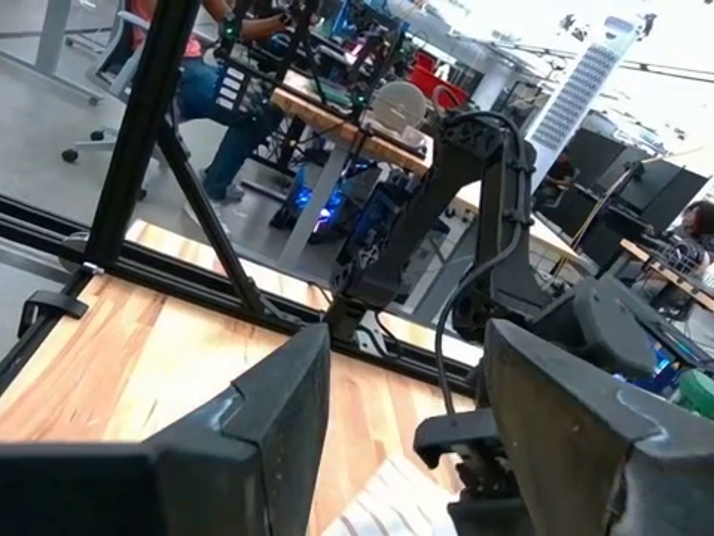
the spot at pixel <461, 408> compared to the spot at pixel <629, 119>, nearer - the spot at pixel <461, 408>
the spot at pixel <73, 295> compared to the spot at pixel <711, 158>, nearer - the spot at pixel <73, 295>
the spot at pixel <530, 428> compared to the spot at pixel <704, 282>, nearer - the spot at pixel <530, 428>
